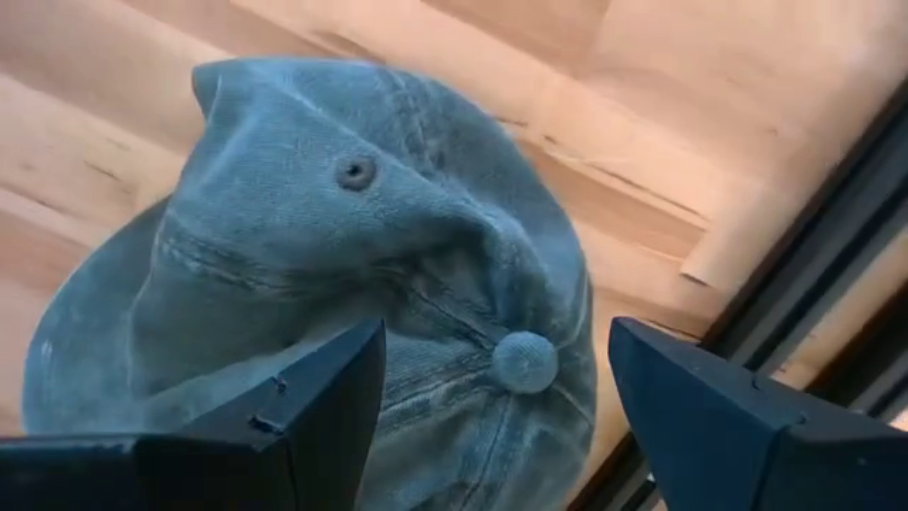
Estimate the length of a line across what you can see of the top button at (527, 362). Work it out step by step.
Real span ≈ 1.9 cm
Edges: (493, 362), (558, 362)
Apparent span = 558 - 493 = 65 px
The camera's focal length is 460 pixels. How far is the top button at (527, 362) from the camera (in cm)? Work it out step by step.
Depth = focal length * real span / apparent span = 460 * 1.9 / 65 = 13.4 cm
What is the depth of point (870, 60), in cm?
15.9
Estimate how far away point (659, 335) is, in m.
0.094
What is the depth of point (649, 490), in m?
0.216
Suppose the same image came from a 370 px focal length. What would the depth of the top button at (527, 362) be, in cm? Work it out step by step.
Depth = focal length * real span / apparent span = 370 * 1.9 / 65 = 10.8 cm
